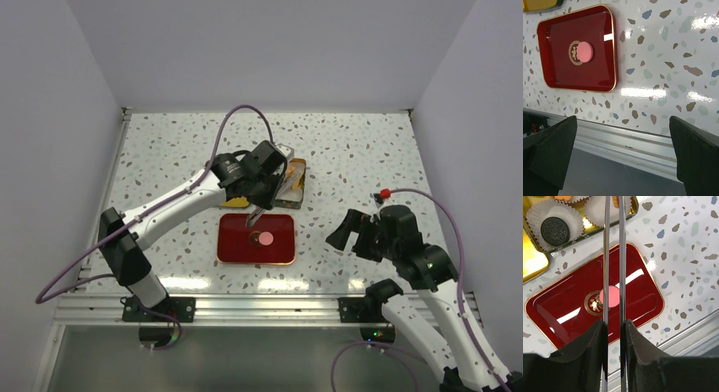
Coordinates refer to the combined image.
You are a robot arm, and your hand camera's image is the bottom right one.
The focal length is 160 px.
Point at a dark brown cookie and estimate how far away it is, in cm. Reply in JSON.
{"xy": [555, 231], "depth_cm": 26.1}
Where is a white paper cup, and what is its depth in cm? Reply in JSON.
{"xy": [573, 217], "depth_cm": 26.2}
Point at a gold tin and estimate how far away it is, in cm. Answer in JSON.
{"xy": [586, 225], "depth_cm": 27.2}
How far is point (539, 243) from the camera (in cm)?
26.1
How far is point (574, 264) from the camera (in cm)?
29.9
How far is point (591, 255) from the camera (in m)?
0.299
